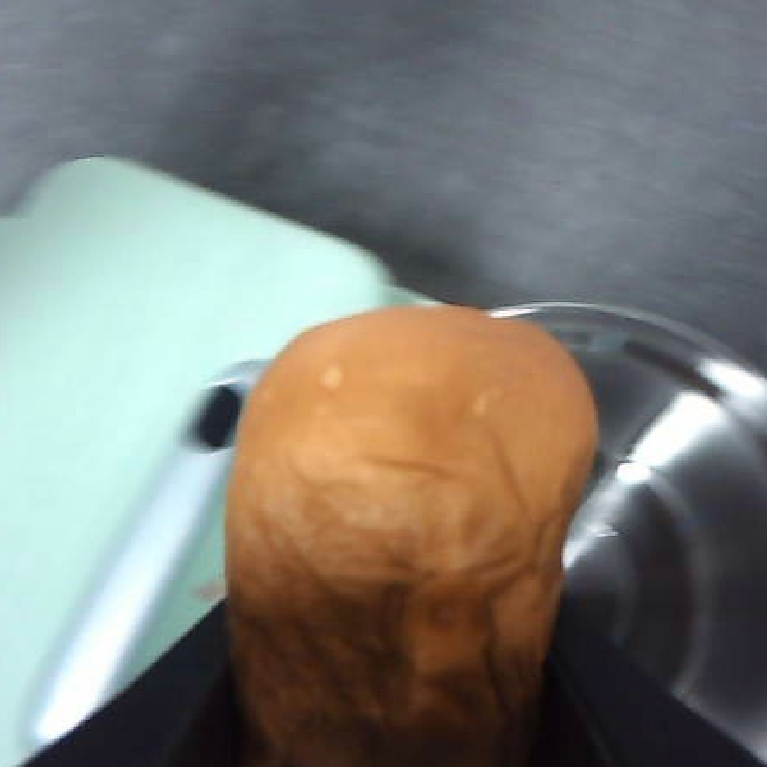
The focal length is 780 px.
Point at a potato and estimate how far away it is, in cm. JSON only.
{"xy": [410, 553], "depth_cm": 7.3}
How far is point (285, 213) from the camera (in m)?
0.409
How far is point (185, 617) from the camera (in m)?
0.256
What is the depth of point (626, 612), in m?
0.249
